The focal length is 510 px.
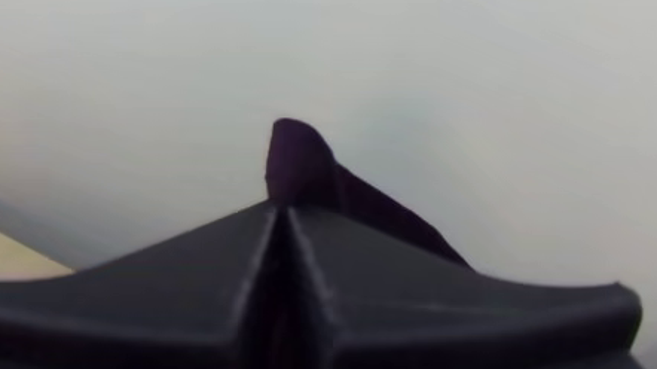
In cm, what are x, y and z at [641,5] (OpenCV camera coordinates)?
(31.6, -15.8, 41.5)

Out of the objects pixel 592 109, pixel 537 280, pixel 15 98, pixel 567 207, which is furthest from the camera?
pixel 15 98

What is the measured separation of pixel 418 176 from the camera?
570 millimetres

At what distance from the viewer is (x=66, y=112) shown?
0.653 meters

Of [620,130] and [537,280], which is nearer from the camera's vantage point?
[620,130]

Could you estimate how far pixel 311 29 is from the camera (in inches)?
20.01

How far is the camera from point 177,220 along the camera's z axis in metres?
0.697

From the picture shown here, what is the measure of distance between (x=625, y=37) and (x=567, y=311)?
504mm

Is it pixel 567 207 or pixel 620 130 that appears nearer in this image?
pixel 620 130

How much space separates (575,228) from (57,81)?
70.2 centimetres

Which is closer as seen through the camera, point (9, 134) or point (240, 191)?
point (240, 191)

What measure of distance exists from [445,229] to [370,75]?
0.209 meters

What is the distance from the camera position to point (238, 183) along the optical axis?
63.5 cm

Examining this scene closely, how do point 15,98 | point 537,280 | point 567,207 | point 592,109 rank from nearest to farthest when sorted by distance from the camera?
point 592,109 < point 567,207 < point 537,280 < point 15,98

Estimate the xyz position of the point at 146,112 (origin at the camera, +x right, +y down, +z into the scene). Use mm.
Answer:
(-231, -87, 615)

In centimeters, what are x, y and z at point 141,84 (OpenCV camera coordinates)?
(-23.1, -12.0, 59.5)

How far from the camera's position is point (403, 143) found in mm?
554

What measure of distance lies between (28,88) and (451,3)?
0.594 m

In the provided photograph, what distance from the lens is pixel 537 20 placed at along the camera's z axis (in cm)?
45.1

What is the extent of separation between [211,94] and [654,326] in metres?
0.694

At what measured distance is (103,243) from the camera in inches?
30.24

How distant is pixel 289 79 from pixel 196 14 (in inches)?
5.00

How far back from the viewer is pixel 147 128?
62.8 centimetres
